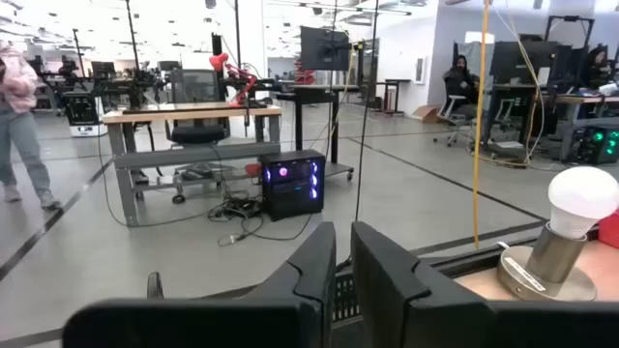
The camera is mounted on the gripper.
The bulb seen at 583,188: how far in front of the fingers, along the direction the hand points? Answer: Around 195 millimetres forward.
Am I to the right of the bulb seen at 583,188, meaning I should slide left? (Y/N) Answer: N
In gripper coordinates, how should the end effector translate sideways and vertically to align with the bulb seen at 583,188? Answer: Shift 264 millimetres right and 63 millimetres down.
